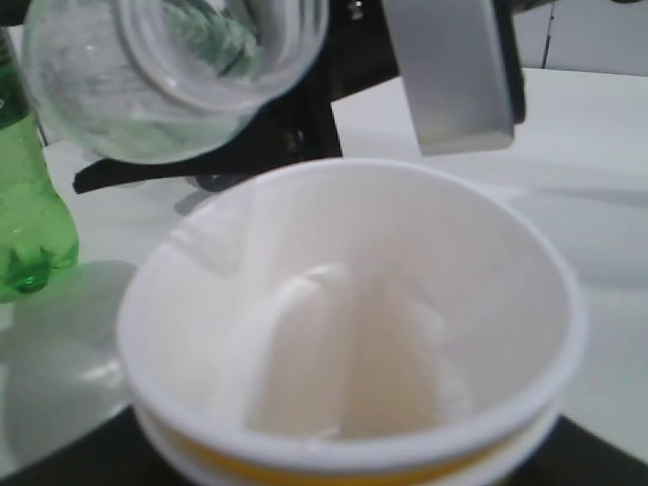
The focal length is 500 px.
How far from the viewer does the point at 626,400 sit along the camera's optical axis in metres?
0.210

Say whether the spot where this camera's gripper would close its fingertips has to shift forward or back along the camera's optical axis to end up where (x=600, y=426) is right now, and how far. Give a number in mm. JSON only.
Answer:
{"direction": "forward", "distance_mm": 80}

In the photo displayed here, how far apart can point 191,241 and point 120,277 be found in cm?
21.6

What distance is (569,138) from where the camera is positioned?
438 mm

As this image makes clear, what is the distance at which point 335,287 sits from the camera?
4.58 inches

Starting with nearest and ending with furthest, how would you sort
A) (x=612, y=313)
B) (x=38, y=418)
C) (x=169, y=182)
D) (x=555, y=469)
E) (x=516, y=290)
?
1. (x=555, y=469)
2. (x=516, y=290)
3. (x=38, y=418)
4. (x=612, y=313)
5. (x=169, y=182)

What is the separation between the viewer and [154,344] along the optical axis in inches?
3.15

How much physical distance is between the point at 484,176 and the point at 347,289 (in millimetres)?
297

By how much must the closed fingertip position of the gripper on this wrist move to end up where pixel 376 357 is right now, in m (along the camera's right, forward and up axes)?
(0.010, -0.002, 0.000)

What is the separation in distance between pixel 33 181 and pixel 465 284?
24.9 centimetres

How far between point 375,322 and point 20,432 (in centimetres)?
16.7

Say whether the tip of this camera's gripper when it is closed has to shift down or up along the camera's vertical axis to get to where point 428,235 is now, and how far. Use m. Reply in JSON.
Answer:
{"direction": "up", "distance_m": 0.030}

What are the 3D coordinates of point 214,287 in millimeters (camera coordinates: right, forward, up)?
(-22, 99, -12)

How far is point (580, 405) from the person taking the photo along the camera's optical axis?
0.209 meters

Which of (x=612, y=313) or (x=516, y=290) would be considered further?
(x=612, y=313)

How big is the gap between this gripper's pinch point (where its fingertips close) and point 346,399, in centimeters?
1.2

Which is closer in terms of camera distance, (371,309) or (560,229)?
(371,309)

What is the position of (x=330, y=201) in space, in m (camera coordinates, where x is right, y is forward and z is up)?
(0.001, 0.109, 0.005)

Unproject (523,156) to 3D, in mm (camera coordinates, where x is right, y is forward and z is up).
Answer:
(164, 412, 57)

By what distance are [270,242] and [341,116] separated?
410mm

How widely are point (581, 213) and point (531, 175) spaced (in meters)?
0.058

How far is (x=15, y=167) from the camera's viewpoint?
0.256m

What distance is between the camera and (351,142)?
0.447 metres

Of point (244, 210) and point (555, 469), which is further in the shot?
point (244, 210)

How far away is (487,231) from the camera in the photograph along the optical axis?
0.095m

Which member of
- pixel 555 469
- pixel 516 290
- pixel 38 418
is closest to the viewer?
pixel 555 469

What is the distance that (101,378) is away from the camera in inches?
8.83
